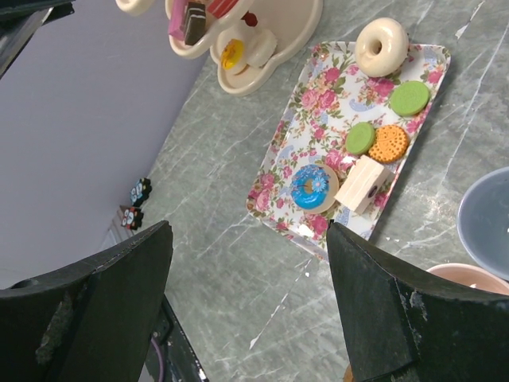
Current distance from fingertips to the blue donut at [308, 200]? The fingertips are 27.8 cm from the blue donut at [308, 200].
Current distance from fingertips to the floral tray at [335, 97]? The fingertips are 37.0 cm from the floral tray at [335, 97].
